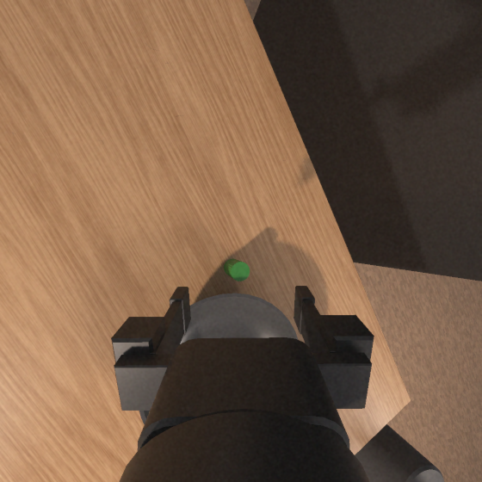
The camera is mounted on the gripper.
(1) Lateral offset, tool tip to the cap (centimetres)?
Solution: Left by 0.4 cm
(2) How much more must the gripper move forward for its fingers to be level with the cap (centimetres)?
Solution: 7.5 cm
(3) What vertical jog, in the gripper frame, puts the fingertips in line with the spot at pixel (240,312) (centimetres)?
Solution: Down by 5.8 cm
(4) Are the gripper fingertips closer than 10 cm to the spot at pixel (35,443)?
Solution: No
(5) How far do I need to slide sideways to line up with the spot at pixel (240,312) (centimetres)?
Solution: Left by 0.1 cm
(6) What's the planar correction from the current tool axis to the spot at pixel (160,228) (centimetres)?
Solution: Left by 7.7 cm; up by 2.6 cm
